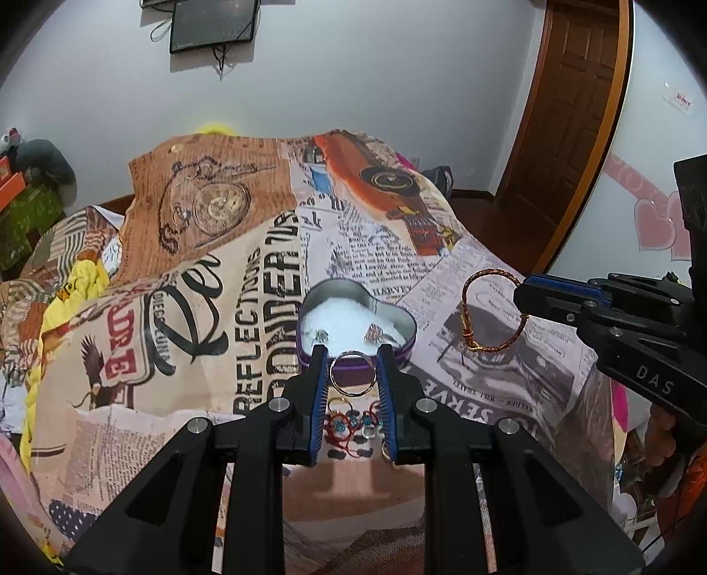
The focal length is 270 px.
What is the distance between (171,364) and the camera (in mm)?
208

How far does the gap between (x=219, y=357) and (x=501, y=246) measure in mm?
1796

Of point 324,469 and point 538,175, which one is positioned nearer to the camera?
point 324,469

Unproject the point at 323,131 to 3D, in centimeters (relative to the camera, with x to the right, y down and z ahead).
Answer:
(-16.7, -83.8, 130.9)

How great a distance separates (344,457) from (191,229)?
1.587 ft

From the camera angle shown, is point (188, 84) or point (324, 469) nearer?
point (324, 469)

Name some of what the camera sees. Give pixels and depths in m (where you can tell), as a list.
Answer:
- bedspread (221, 310): 0.265 m
- silver ring (352, 373)
- heart-shaped tin (400, 350)

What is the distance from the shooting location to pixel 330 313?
236 mm

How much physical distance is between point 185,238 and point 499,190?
2235 mm

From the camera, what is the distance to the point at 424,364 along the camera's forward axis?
0.226m

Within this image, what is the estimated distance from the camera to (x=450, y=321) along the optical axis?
26.6 centimetres

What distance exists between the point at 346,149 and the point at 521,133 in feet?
5.630

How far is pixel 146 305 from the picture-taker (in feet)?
0.743

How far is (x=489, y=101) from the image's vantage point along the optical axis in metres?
1.427

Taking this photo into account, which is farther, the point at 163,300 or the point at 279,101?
the point at 279,101

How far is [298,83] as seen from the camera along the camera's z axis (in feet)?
3.475

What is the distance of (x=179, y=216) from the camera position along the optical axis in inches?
17.55

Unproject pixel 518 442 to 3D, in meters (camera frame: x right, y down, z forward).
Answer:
(0.046, 0.044, 0.057)
